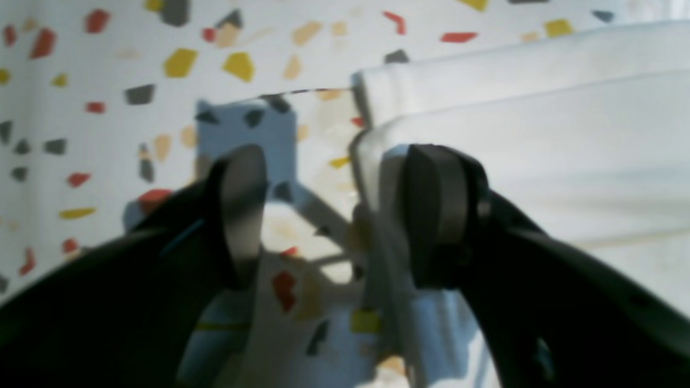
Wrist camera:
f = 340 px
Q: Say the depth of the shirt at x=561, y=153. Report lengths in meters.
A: roughly 0.127 m
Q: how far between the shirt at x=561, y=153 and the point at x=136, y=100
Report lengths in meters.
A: roughly 0.167 m
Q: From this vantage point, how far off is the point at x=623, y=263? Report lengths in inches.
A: roughly 5.0 in
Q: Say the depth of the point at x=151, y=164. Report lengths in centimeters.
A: roughly 13.4 cm
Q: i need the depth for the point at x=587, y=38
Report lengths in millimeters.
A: roughly 129 mm
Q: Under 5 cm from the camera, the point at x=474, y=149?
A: no
